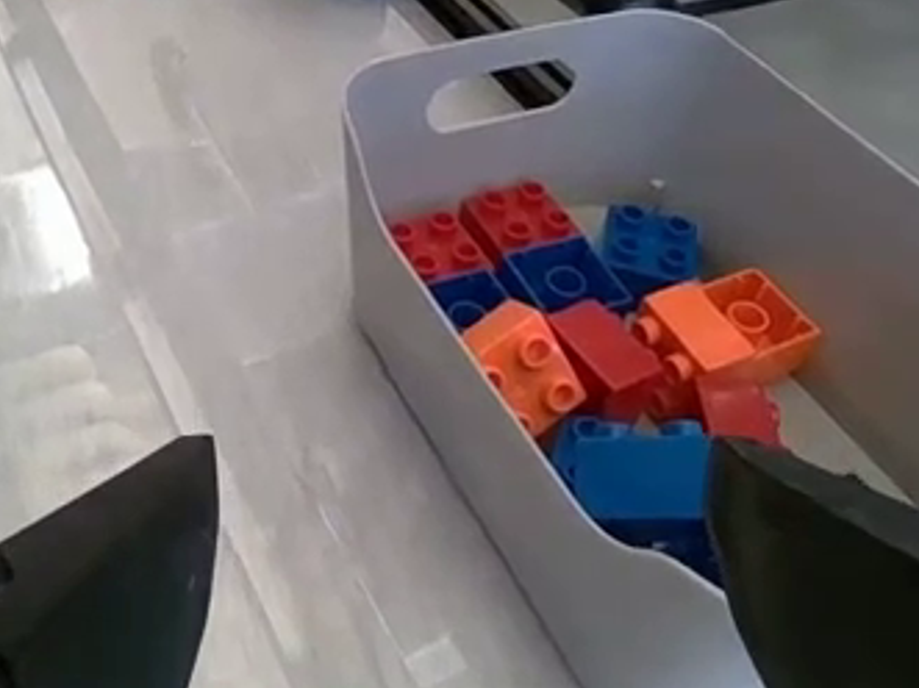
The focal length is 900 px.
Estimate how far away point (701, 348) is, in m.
0.264
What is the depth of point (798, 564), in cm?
8.6
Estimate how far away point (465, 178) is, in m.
0.313
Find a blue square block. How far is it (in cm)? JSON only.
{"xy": [651, 248], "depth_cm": 30.9}
